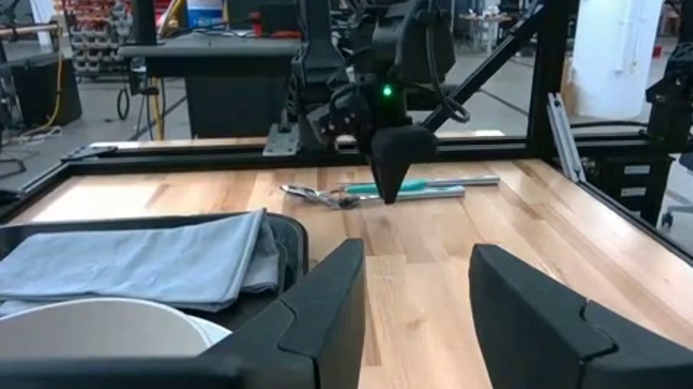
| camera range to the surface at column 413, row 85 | 45.5 centimeters |
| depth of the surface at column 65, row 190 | 63.5 centimeters |
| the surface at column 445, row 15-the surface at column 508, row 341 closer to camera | the surface at column 508, row 341 |
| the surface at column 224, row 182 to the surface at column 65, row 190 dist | 20.2 centimeters |
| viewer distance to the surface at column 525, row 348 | 7.5 centimeters |
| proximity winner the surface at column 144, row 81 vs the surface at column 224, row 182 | the surface at column 224, row 182 |
